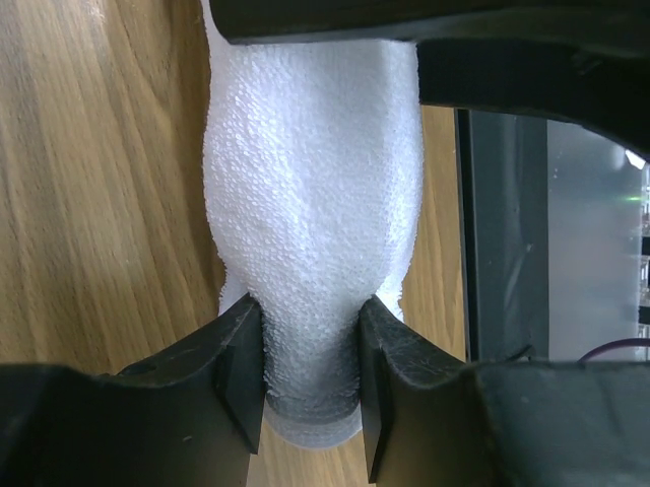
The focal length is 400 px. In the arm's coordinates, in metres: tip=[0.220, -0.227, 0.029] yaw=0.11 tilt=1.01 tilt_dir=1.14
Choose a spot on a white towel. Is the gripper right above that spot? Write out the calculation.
White towel: at (312, 164)
Where the gripper would land: (275, 284)
Gap right in the picture ≈ -0.026 m (as if seen from straight overhead; perspective puts the point's pixel right of the landing spot)
Gap up in the picture ≈ 0.041 m
Picture right, in the arm's axes = (cos(yaw), sin(yaw)) = (cos(0.11), sin(0.11)) = (0.994, 0.110)
Picture up, in the arm's axes = (-sin(yaw), cos(yaw)) = (-0.110, 0.994)
Move = gap right * picture right + gap up * picture up = -0.026 * (0.994, 0.110) + 0.041 * (-0.110, 0.994) = (-0.030, 0.038) m
Target = tip + move = (0.220, -0.227) + (-0.030, 0.038) = (0.190, -0.189) m
Length of the move = sqrt((-0.030)^2 + 0.038^2) = 0.048 m
Lined up (within 0.02 m)? 0.048 >= 0.02, so no
